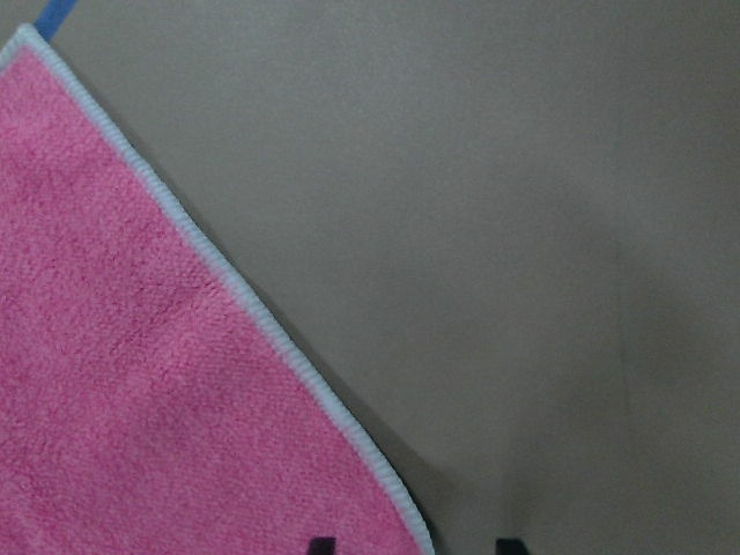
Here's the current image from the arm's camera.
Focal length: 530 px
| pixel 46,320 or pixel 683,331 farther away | pixel 46,320 |
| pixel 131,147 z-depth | 19.0 cm |
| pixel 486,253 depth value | 16.3 cm |
